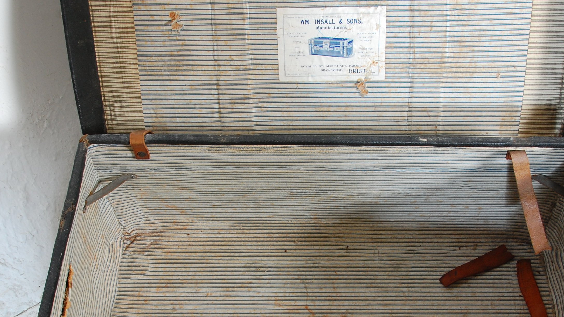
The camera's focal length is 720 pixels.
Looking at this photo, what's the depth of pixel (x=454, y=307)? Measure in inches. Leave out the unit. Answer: 44.5
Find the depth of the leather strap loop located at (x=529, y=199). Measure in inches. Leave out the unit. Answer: 41.1
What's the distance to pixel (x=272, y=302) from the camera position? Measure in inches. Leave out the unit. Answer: 45.3
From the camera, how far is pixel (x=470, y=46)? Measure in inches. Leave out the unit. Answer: 41.3
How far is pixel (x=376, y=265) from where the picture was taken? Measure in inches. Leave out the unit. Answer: 46.3
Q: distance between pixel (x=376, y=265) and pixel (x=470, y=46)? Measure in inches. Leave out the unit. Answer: 14.5
